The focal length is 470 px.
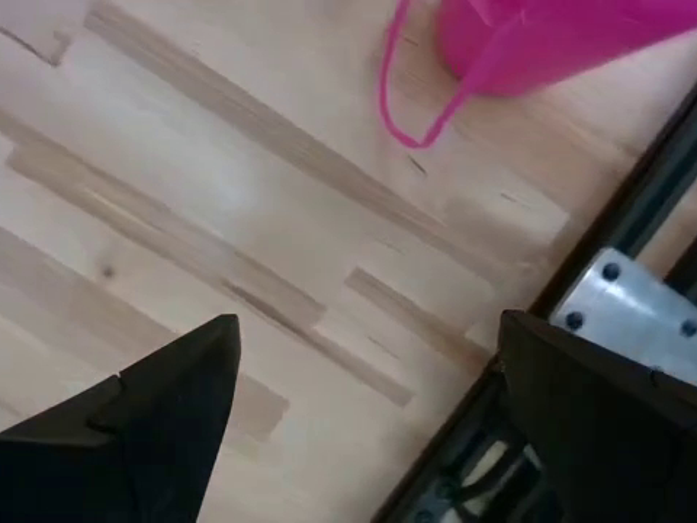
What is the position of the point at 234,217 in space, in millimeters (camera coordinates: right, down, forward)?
(-61, -24, 250)

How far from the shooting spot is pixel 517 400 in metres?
0.100

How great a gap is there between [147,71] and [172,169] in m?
0.049

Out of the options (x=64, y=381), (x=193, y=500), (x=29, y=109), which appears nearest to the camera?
(x=193, y=500)

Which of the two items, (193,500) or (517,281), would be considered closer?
(193,500)

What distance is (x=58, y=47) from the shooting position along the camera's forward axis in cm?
23.1

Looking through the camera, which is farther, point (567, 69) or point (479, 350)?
point (479, 350)

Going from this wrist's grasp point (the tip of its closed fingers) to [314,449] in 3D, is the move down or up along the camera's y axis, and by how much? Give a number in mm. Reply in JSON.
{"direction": "down", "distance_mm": 91}

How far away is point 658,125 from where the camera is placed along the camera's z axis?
0.826ft

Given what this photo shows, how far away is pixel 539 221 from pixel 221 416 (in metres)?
0.214

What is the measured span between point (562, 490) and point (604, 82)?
23.0cm

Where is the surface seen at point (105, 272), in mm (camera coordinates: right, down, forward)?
(-131, 6, 252)

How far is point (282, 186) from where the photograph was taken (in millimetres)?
248

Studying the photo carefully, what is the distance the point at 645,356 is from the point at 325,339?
16.8 cm

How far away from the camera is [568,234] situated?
26.0 cm

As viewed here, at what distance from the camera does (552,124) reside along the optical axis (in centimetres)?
24.9

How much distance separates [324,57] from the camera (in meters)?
0.238

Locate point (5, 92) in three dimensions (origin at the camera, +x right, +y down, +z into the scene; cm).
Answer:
(-17.4, -8.6, 23.3)

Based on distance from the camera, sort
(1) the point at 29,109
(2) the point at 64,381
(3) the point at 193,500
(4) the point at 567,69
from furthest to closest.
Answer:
(2) the point at 64,381, (1) the point at 29,109, (4) the point at 567,69, (3) the point at 193,500

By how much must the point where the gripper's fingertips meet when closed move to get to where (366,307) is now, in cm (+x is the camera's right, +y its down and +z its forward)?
(0.2, 0.7, 15.2)

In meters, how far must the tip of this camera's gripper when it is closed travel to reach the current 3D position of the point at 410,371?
0.168

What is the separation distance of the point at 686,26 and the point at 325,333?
0.654ft

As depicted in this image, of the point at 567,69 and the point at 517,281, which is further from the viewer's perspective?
the point at 517,281

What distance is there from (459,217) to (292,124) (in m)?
0.101

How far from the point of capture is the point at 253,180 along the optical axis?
0.810 feet

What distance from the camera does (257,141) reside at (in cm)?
24.4

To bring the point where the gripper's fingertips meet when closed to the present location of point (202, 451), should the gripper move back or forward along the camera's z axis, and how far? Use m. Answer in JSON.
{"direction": "back", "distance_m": 0.025}
